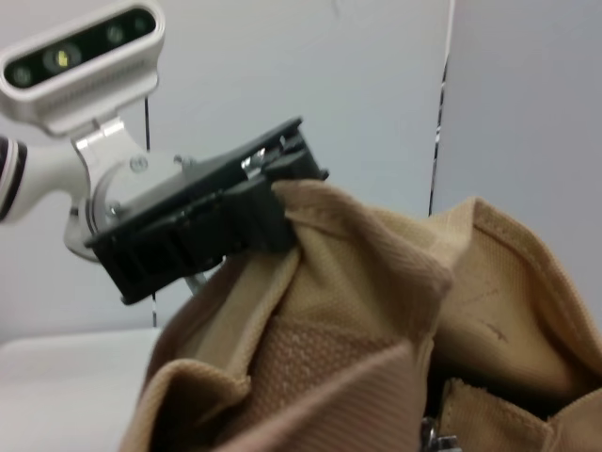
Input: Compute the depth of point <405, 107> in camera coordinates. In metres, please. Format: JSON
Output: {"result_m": 0.780}
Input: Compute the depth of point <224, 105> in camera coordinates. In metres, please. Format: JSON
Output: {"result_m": 0.723}
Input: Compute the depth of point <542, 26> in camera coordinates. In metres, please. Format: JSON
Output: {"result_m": 0.630}
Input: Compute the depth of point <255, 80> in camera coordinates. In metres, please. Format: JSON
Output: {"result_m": 0.722}
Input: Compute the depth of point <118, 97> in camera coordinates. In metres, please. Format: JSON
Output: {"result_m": 0.308}
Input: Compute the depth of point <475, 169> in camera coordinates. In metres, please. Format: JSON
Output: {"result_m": 0.755}
